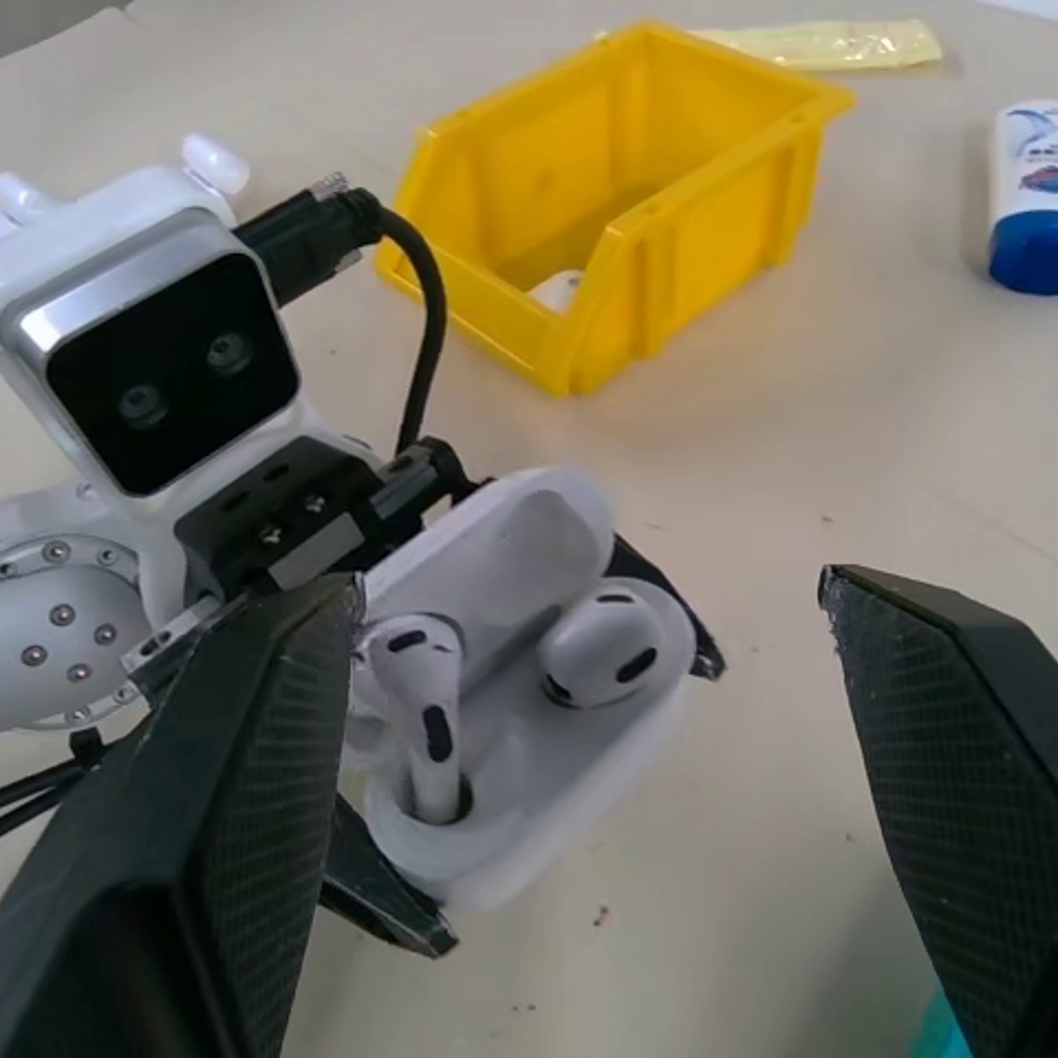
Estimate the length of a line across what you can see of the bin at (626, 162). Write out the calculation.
Actual size ≈ 13.1 cm
Endpoints: (570, 58), (706, 307)
Size in pixels = √((706 - 570)² + (307 - 58)²) = 284 px
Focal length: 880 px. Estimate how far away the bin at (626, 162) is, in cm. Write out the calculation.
Depth = focal length · actual size / size in pixels = 880 · 13.1 / 284 = 40.6 cm
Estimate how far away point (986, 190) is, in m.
0.45
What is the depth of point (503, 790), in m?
0.12
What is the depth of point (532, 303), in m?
0.34
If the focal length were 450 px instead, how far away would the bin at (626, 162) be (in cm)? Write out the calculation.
Depth = focal length · actual size / size in pixels = 450 · 13.1 / 284 = 20.8 cm
